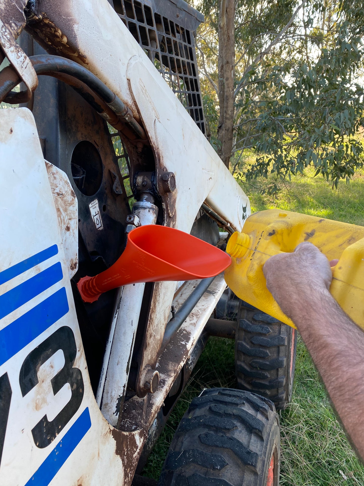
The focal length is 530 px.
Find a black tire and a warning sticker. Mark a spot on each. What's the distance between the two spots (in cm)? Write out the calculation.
Black tire: pixel (265, 355), depth ≈ 177.7 cm
Warning sticker: pixel (96, 214), depth ≈ 127.3 cm
Difference in the image plane ≈ 65.3 cm
Depth difference = 177.7 − 127.3 = 50.4 cm
Total distance = √(difference in the image plane² + depth difference²) = √(65.3² + 50.4²) = 82.5 cm
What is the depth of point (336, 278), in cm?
103.6
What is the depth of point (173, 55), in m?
1.566
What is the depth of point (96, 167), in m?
1.300
